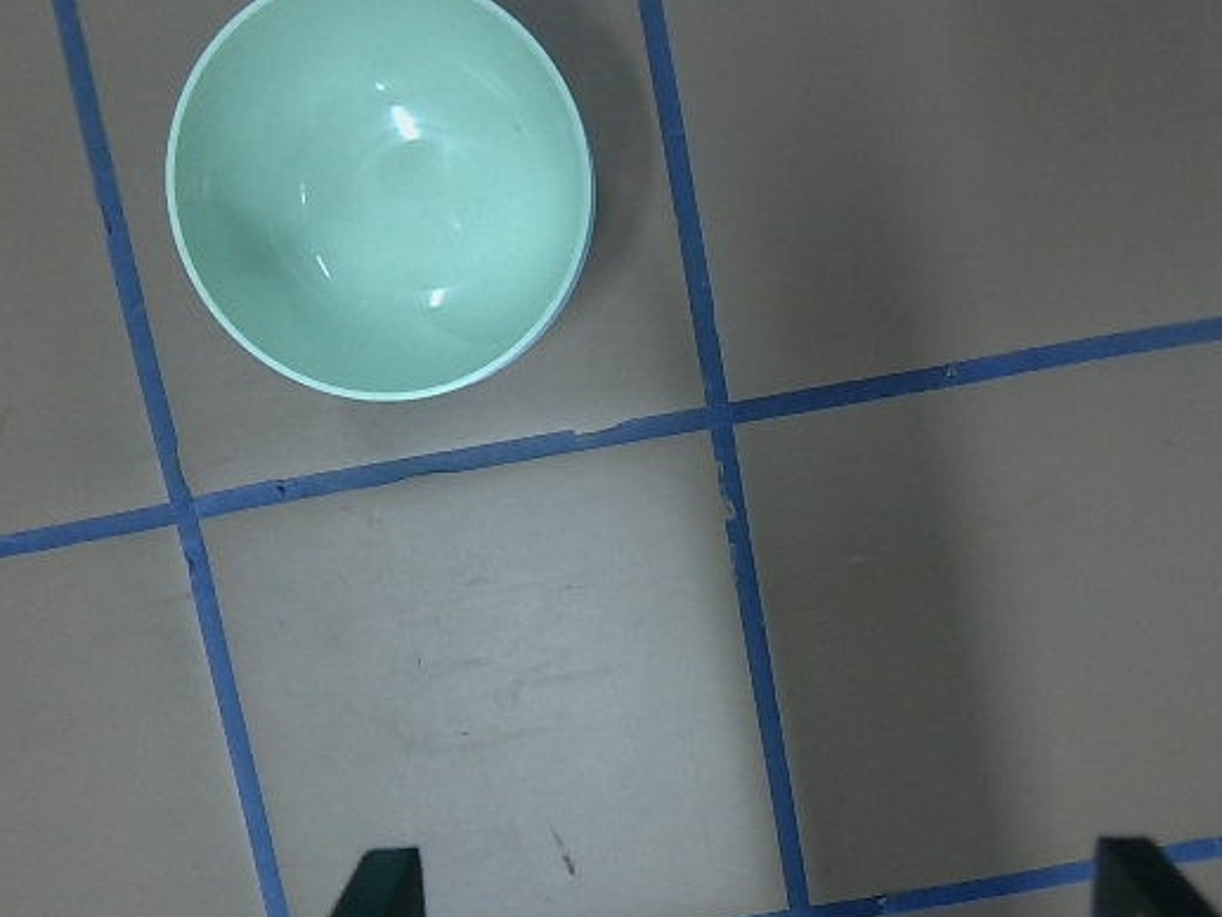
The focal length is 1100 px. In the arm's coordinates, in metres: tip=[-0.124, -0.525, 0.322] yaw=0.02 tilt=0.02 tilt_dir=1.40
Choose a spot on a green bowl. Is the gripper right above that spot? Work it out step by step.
Green bowl: at (379, 185)
Going straight down, the gripper lands at: (696, 536)
Offset right in the picture ~ -0.130 m
Offset up in the picture ~ 0.153 m
Picture right, in the arm's axes = (cos(yaw), sin(yaw)) = (cos(0.02), sin(0.02)) = (1.000, 0.020)
Picture up, in the arm's axes = (-sin(yaw), cos(yaw)) = (-0.020, 1.000)
Move = offset right * picture right + offset up * picture up = -0.130 * (1.000, 0.020) + 0.153 * (-0.020, 1.000) = (-0.133, 0.150) m
Target = tip + move = (-0.124, -0.525) + (-0.133, 0.150) = (-0.257, -0.375) m
Distance to move = sqrt((-0.133)**2 + 0.150**2) = 0.200 m
Lined up (within 0.02 m)? 0.200 >= 0.02, so no
